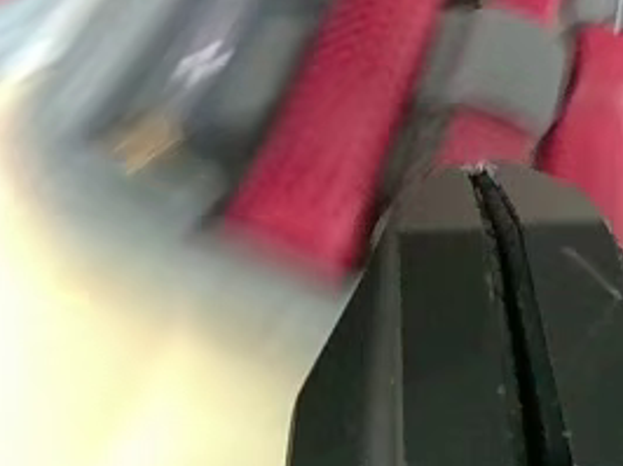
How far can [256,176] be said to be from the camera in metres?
0.157

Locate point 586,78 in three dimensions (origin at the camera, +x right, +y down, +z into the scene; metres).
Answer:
(0.058, -0.032, 0.188)

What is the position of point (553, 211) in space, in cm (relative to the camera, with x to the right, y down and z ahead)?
(2.0, -0.2, 7.7)

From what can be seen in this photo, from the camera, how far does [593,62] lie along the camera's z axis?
0.191m

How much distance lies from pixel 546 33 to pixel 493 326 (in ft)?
0.459

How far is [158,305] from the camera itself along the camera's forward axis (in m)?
0.157

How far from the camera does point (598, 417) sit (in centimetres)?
6.0

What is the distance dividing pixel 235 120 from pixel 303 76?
0.017 meters

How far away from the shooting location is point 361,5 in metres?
0.183

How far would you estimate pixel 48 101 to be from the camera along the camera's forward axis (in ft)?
0.496

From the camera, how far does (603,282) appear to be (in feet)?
0.226

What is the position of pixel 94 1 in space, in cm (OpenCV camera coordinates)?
(-3.9, -4.1, 16.4)

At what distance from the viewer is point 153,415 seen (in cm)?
14.8

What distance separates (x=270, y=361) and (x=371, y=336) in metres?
0.088

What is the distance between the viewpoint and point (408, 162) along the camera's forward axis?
16.6 cm

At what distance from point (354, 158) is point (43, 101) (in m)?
0.052
